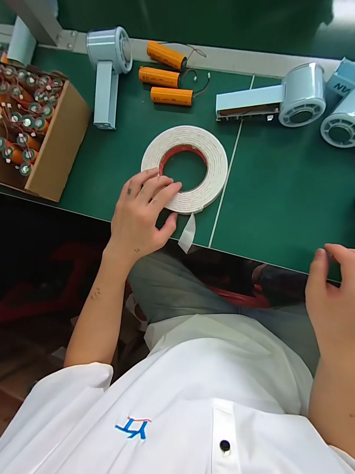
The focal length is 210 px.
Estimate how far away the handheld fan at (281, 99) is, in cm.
32.0
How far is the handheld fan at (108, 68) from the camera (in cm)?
36.2
